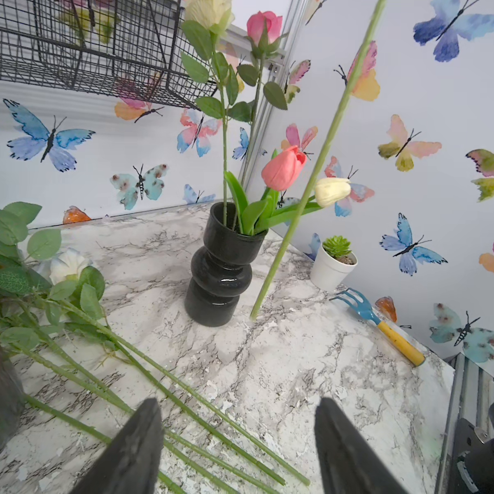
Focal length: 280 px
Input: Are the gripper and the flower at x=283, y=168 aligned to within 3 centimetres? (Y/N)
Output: N.
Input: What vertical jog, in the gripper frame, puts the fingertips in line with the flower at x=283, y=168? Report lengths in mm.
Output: up: 34
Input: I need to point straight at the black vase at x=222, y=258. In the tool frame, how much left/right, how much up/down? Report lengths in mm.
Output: left: 15, down: 101
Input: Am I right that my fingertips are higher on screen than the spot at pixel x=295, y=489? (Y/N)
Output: Y.
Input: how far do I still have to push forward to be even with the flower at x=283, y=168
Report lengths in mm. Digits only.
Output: 209
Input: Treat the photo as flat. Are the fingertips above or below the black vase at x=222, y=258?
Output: Below.
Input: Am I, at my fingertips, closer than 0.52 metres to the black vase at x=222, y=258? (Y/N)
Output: Y.
